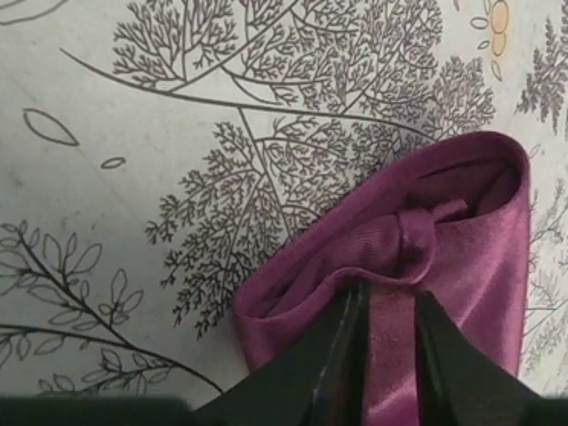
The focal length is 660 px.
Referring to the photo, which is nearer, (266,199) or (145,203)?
(145,203)

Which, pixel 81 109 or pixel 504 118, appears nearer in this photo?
pixel 81 109

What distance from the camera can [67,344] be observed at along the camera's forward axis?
0.11 metres

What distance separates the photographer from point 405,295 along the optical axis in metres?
0.15

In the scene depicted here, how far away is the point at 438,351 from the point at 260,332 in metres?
0.04

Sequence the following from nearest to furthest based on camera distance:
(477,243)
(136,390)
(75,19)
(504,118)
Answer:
(75,19) → (136,390) → (477,243) → (504,118)

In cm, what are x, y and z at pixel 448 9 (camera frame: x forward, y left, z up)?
(16.3, -4.2, 5.2)

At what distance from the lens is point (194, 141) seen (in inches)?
4.59

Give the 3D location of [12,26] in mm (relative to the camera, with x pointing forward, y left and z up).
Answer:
(91, 34, 24)

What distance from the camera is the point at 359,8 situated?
138 millimetres

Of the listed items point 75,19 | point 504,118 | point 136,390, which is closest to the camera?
point 75,19

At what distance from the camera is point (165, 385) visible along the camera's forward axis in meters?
0.12

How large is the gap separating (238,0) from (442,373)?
71mm

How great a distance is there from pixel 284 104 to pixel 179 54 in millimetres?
26

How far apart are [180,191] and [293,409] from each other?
0.05 m

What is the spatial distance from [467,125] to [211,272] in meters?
0.10

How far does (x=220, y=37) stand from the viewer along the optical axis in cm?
11.5

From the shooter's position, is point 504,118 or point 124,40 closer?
point 124,40

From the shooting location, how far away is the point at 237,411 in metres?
0.08

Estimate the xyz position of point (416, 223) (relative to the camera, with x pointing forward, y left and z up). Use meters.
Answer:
(0.151, -0.031, -0.002)

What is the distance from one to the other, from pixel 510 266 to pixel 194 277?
0.09 meters

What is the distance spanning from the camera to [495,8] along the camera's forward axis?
0.589 feet

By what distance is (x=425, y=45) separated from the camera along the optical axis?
0.16m
